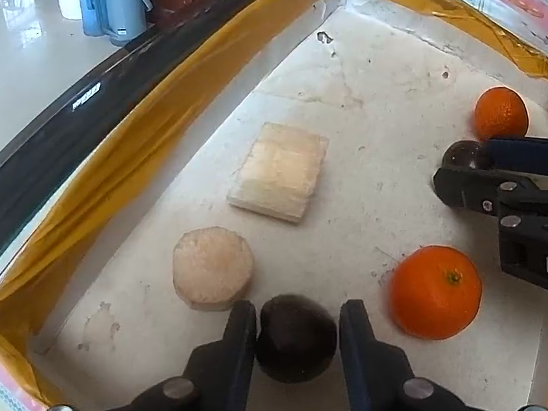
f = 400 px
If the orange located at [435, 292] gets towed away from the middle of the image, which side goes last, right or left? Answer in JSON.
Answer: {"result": "left"}
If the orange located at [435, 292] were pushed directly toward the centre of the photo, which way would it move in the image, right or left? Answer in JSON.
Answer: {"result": "left"}
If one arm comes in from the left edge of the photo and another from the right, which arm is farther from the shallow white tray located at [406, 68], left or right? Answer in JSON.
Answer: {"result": "left"}
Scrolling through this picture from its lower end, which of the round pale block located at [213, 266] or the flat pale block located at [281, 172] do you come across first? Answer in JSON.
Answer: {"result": "the round pale block"}
